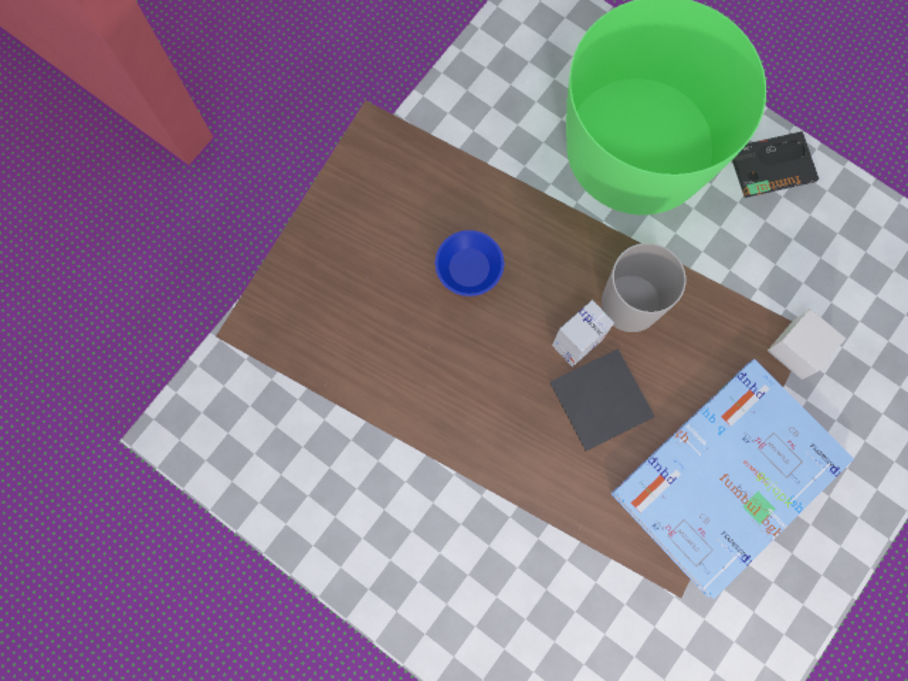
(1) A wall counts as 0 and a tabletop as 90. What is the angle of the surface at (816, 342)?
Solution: 90 degrees.
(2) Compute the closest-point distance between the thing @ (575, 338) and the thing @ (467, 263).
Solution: 3.8 in.
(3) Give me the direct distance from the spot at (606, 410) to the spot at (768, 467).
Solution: 7.6 in.
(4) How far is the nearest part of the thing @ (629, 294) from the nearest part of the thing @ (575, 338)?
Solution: 0.7 in.
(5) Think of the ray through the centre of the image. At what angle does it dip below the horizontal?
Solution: 77 degrees.
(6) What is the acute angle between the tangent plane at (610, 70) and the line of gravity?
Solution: 7 degrees.
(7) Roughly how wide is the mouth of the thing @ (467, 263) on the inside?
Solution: 3.0 in.
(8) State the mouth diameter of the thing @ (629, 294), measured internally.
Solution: 3.1 in.
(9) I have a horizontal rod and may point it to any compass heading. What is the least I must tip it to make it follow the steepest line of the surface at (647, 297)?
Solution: 0 degrees.
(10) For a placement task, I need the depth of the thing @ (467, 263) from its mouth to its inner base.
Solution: 0.7 in.
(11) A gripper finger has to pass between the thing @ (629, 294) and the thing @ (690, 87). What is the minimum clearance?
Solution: 2.5 in.
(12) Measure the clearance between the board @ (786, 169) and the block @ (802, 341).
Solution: 6.5 in.
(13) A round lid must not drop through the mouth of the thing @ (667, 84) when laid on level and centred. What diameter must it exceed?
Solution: 8.4 in.
